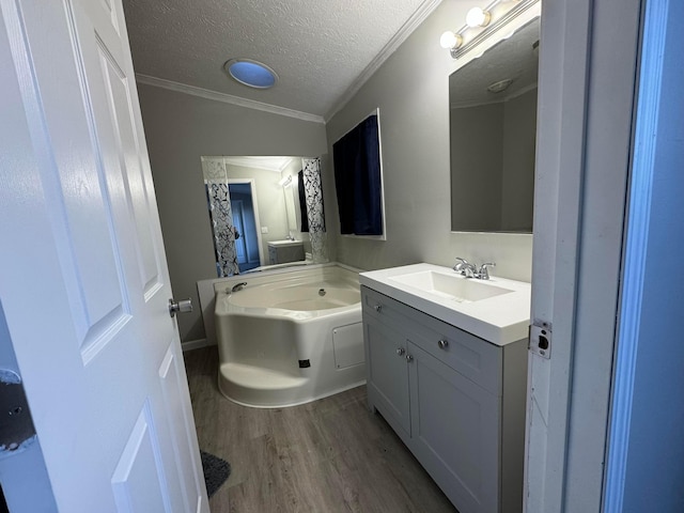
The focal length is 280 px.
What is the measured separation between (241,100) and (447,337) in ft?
9.48

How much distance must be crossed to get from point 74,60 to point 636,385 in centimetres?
102

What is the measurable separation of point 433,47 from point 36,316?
1943 mm

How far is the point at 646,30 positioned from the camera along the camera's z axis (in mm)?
338

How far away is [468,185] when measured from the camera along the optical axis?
4.86ft

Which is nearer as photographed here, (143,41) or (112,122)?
(112,122)

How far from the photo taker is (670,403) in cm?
46

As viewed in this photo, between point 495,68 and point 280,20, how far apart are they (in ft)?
4.18

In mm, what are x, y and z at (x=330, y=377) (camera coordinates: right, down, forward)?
(-79, 850, 1934)

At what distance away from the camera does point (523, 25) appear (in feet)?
3.64

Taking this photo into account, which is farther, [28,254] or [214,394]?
[214,394]

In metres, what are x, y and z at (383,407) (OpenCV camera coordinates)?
(0.23, 0.84, 1.53)

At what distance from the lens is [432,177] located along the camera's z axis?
168cm

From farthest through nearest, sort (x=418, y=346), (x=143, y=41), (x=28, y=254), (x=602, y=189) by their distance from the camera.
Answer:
1. (x=143, y=41)
2. (x=418, y=346)
3. (x=602, y=189)
4. (x=28, y=254)

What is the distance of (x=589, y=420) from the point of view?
44cm

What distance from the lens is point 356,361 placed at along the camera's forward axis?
79.1 inches

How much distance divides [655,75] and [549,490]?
2.27 ft

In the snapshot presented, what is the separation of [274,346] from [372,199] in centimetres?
137

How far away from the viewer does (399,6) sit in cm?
154

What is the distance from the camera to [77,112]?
44 cm

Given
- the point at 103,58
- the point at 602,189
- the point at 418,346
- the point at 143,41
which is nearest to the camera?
the point at 602,189

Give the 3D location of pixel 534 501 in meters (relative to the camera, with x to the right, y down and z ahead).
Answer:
(0.39, 0.50, 0.56)

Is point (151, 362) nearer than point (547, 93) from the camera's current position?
No
